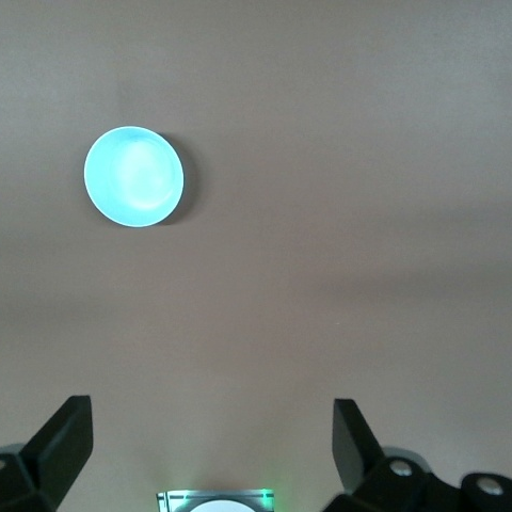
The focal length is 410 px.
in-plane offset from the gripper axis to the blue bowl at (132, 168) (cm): 12.9 left / 13.2 up
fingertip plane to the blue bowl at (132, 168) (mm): 387
